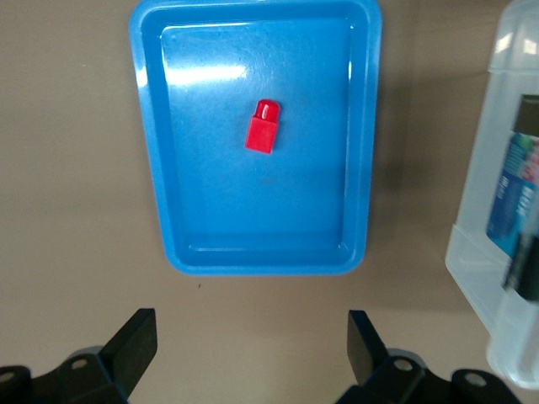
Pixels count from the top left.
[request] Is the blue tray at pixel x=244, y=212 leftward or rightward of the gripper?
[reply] left
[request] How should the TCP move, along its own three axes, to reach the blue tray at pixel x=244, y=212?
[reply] 2.7 centimetres left, then 2.9 centimetres up, then 27.7 centimetres forward
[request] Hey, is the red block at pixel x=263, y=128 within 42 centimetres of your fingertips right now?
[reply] yes
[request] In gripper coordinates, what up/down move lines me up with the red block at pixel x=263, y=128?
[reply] 13.1 centimetres up
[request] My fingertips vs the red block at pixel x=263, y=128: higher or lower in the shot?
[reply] lower
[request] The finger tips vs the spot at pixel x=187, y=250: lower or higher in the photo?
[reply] lower
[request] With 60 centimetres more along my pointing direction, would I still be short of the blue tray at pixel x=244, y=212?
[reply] no
